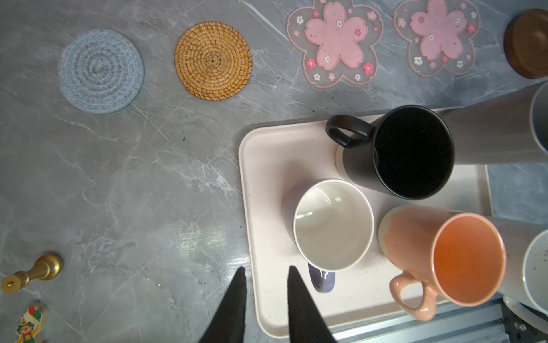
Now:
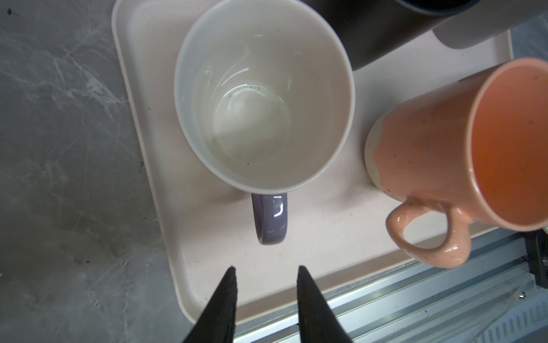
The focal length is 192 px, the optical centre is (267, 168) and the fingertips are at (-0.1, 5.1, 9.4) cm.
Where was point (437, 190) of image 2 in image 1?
[419, 273]
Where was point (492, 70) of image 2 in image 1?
[453, 214]
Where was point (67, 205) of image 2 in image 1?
[198, 248]
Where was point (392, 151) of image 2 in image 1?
[395, 241]
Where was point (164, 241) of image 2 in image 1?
[252, 277]
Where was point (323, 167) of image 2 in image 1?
[355, 262]
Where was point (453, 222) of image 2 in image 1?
[426, 294]
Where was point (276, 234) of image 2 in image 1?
[326, 288]
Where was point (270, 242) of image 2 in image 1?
[322, 292]
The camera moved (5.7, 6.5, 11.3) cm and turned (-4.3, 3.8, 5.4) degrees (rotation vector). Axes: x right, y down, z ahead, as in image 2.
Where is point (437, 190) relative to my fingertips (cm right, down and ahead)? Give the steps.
In image 1: (419, 273)
Lens distortion: small, but non-square pixels can throw off triangulation
Depth by eye ≈ 12.1 cm
Right of the camera = (x − centre x) × depth ÷ focal length = (437 − 267) × 12.1 ÷ 192 = 10.7 cm
Down from the camera = (y − centre y) × depth ÷ focal length = (190 − 168) × 12.1 ÷ 192 = 1.4 cm
Offset = (right, down, depth) − fingertips = (10.7, 1.4, 12.1) − (-0.1, 5.1, 9.4) = (10.8, -3.7, 2.7) cm
Is that point where the fingertips would close? no
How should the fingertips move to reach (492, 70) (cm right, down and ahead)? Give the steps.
In image 1: (453, 214)
Lens distortion: small, but non-square pixels can throw off triangulation
Depth by eye ≈ 10.5 cm
Right of the camera ≈ 12.4 cm
Down from the camera ≈ -5.0 cm
Offset = (right, down, depth) − fingertips = (12.4, -5.0, 10.5) − (-0.1, 5.1, 9.4) = (12.5, -10.1, 1.1) cm
Is that point where the fingertips would close? no
